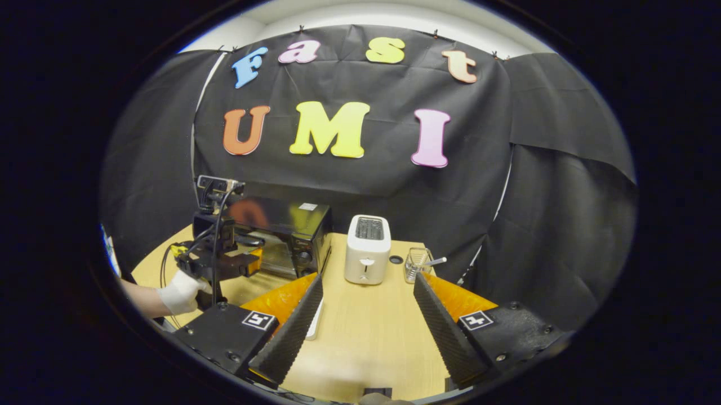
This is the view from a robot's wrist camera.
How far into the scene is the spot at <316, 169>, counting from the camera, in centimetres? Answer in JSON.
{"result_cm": 79.0}
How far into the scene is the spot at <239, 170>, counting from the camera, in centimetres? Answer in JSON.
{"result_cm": 80.0}
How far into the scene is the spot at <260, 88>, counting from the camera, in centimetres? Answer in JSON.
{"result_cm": 64.2}
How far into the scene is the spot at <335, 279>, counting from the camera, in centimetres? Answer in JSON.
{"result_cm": 52.0}
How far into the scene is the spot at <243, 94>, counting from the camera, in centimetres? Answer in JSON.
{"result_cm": 63.5}
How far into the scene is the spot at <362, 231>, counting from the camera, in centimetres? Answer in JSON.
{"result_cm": 53.2}
